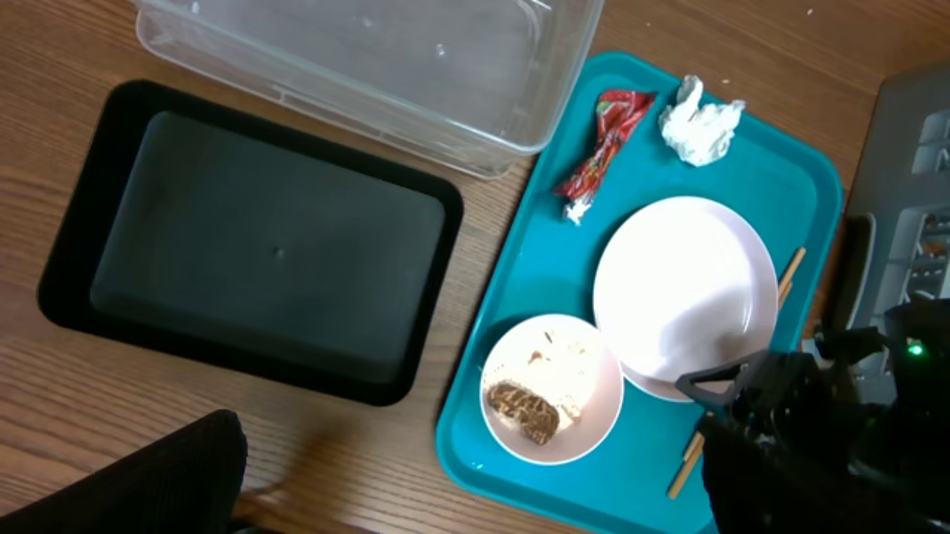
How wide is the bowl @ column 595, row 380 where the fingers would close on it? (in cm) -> 11.8 cm
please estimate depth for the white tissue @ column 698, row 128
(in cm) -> 42.8 cm
